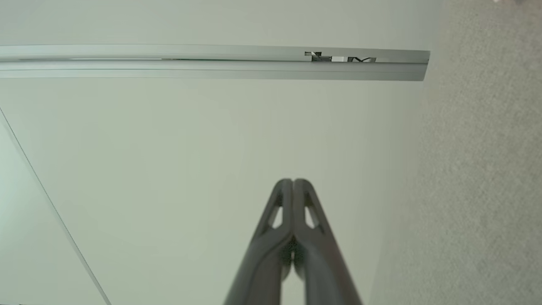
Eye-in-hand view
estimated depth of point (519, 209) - 178mm.
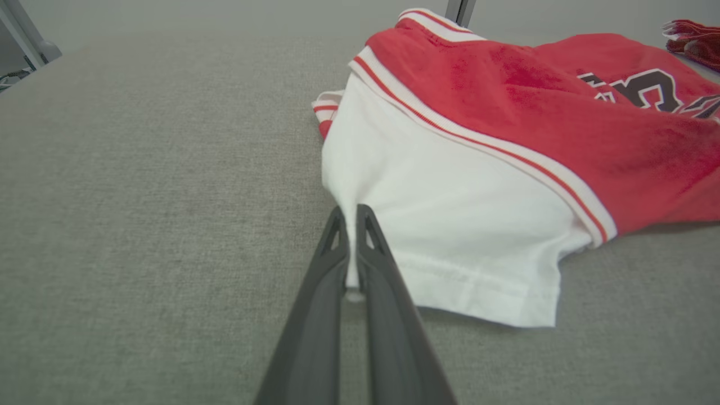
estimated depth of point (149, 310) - 121mm.
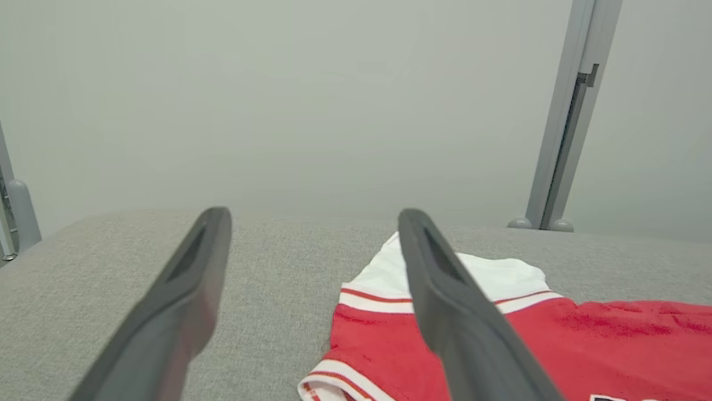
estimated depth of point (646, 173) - 763mm.
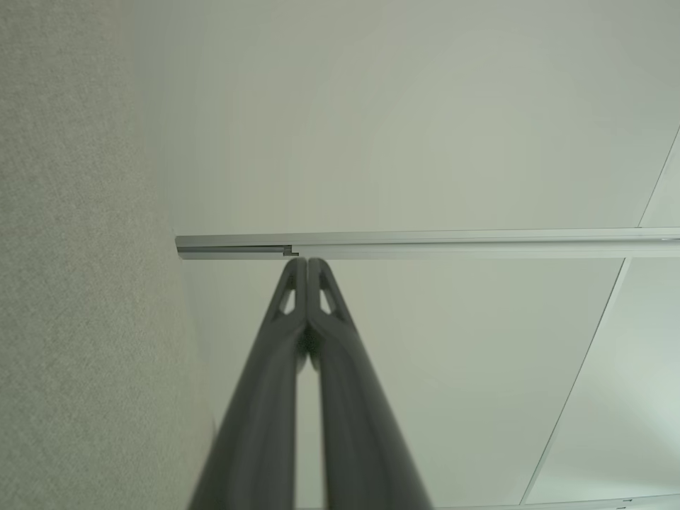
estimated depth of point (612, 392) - 984mm.
